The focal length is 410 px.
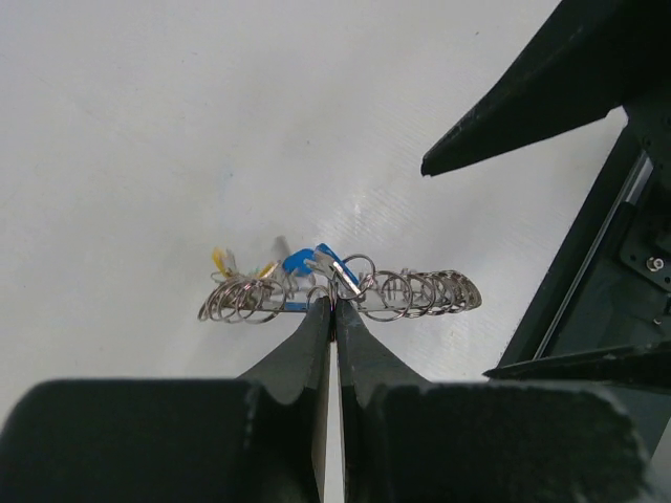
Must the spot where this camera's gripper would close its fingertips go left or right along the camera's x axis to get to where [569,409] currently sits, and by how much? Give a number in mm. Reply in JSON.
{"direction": "right", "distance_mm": 20}

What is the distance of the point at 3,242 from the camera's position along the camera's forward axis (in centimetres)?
34.4

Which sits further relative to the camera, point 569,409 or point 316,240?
point 316,240

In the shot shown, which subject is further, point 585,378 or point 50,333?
point 50,333

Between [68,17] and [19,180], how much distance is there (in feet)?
0.524

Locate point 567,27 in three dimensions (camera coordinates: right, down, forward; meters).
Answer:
(0.068, -0.068, 0.120)

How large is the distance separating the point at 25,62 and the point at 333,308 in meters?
0.411

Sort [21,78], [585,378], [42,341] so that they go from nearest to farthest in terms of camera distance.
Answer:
[585,378]
[42,341]
[21,78]

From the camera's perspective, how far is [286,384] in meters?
0.073

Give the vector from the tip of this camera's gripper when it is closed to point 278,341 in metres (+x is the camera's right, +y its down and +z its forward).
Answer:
(-0.050, 0.055, 0.207)

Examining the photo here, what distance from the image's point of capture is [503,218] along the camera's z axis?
39.5 centimetres

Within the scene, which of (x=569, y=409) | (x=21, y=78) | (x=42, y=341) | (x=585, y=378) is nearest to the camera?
(x=569, y=409)

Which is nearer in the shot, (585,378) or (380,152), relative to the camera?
(585,378)

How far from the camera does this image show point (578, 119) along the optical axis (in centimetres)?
15.6

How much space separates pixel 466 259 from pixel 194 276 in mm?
246

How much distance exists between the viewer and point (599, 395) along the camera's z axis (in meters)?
0.034

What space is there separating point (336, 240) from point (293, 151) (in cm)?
9.2

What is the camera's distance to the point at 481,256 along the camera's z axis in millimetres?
387

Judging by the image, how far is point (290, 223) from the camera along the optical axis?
372mm

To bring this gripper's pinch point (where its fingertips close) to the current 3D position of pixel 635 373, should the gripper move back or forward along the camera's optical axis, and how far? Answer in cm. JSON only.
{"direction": "back", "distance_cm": 4.1}

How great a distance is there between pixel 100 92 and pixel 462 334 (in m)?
0.397

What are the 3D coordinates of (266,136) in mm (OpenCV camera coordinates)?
(-66, -112, 381)

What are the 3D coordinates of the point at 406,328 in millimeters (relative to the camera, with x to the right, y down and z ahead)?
(61, 63, 370)

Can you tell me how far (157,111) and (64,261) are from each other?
15.5cm

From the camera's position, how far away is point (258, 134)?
0.380m

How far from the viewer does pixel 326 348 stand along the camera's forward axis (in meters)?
0.096

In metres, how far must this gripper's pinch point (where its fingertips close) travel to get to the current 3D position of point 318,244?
0.225
